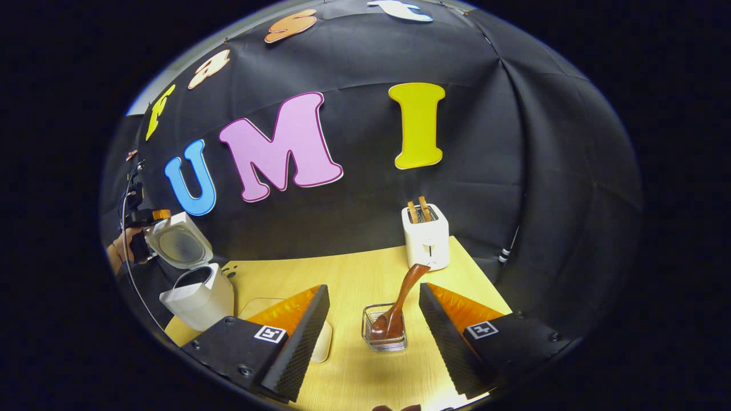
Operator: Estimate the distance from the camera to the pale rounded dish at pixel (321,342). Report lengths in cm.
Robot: 27.2
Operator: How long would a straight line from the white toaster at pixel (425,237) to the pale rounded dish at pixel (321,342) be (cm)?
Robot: 38.3
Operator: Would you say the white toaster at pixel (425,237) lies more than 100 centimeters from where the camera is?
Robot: no
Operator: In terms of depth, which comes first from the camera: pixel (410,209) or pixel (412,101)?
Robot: pixel (412,101)
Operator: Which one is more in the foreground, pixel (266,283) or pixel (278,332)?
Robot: pixel (278,332)
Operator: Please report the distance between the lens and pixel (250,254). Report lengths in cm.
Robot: 69.5
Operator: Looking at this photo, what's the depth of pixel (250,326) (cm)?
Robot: 6.2
